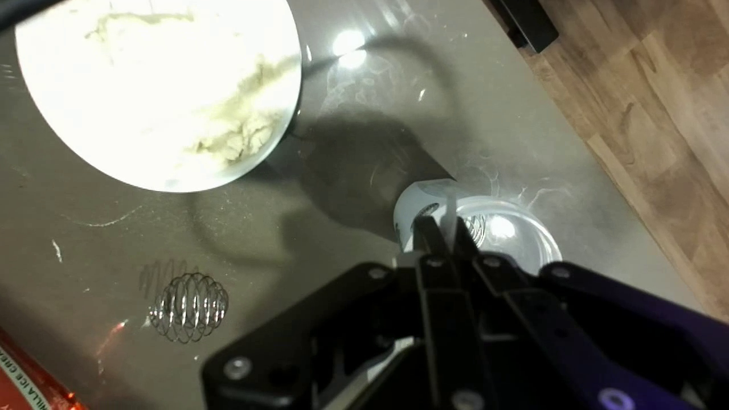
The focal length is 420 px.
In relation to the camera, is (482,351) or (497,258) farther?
(497,258)

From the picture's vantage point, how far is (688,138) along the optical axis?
1385 millimetres

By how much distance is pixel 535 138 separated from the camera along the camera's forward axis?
0.355 m

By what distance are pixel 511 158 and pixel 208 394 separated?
1.076 feet

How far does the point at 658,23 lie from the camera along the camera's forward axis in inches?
50.09

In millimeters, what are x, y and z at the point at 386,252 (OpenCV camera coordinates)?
(17, 42, 373)

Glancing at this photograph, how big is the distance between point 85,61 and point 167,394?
29.8 centimetres

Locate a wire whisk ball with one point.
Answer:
(189, 308)

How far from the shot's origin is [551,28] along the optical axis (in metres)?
1.189

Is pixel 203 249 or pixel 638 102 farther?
pixel 638 102

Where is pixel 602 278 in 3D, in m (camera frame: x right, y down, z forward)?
(0.066, 0.021, 0.118)

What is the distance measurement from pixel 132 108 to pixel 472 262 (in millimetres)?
247

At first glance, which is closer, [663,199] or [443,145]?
[443,145]

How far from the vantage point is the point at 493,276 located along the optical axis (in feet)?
0.391

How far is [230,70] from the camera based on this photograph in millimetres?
267

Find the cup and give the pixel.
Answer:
(521,230)

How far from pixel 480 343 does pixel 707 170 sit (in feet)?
5.761

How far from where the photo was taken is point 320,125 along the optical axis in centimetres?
33.8

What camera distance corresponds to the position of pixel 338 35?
32.1 centimetres
